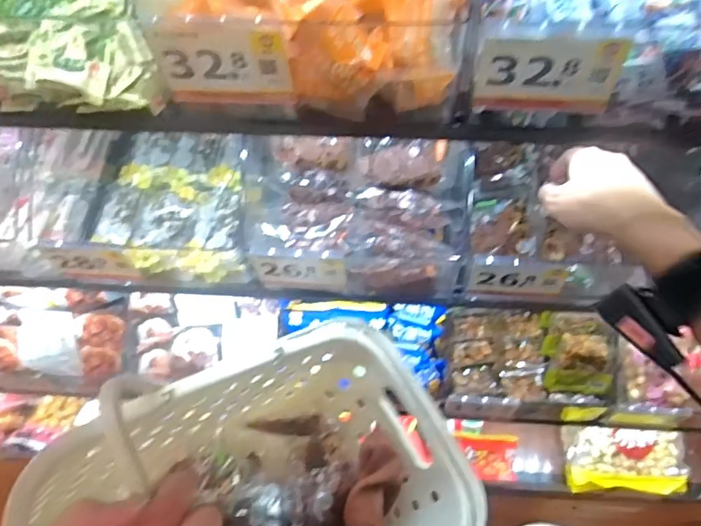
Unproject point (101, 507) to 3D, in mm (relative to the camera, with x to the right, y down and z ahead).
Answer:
(-113, 111, 249)

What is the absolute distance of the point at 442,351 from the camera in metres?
0.774

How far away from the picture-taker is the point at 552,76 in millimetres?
354

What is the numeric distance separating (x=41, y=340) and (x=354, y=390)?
1.474 feet

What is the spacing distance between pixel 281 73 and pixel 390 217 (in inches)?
9.25

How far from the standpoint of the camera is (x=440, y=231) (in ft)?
1.856

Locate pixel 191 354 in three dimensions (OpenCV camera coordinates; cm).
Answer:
(-20.6, 12.0, 71.2)

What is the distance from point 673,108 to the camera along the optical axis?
0.371 metres

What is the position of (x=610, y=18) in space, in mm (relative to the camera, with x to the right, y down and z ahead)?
(179, -167, 365)

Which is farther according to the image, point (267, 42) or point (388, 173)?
point (388, 173)

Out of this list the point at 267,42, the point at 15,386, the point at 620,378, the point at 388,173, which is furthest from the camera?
the point at 15,386

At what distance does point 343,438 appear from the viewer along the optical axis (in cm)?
61.7

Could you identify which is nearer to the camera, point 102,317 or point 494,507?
point 102,317

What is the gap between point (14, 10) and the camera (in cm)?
48.3

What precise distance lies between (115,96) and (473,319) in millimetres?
577

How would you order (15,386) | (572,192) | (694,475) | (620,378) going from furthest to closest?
(694,475)
(15,386)
(620,378)
(572,192)

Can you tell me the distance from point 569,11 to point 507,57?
69 millimetres

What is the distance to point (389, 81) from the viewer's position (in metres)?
0.376

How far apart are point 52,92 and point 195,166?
0.271m

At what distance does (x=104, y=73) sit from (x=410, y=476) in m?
0.474

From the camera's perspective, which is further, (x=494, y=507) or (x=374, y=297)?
(x=494, y=507)

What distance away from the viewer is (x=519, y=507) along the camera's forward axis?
1.650 metres

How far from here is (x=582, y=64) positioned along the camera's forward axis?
34.3 cm
